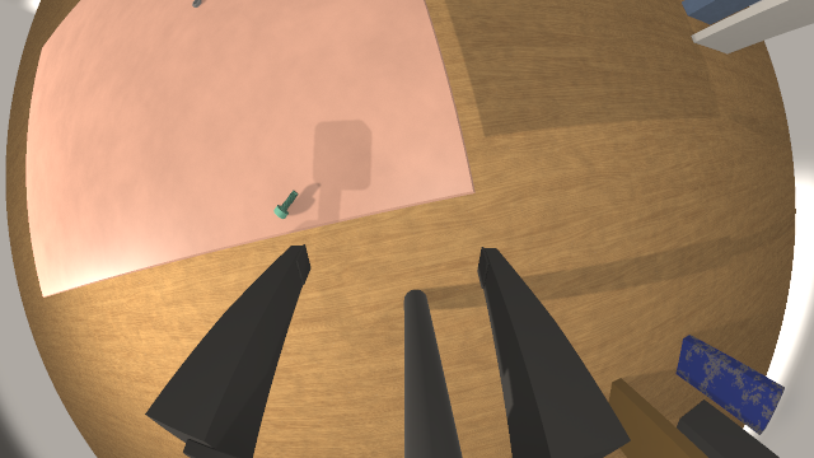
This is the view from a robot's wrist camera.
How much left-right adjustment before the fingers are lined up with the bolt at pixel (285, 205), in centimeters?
Should be 8.7 cm left.

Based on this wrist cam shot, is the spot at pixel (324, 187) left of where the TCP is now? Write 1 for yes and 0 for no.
1

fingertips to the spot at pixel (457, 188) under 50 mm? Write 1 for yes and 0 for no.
0

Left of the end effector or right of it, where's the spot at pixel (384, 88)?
I'd say left.

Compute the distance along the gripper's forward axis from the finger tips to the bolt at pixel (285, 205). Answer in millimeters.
68 mm or so.

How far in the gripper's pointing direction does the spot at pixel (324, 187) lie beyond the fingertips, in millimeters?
82 mm.

